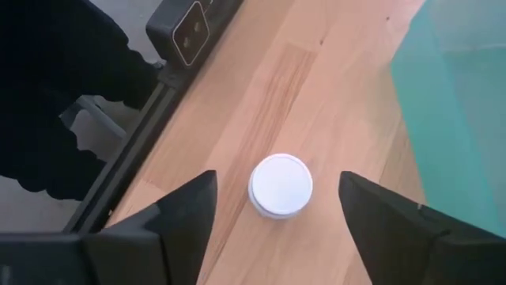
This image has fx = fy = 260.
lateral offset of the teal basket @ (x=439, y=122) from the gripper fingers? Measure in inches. My estimate is 4.9 in to the right.
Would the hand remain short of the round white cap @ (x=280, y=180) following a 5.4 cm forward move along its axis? no
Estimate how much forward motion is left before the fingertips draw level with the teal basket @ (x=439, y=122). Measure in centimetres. Looks like 8.1 cm.
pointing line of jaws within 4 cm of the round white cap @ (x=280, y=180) yes
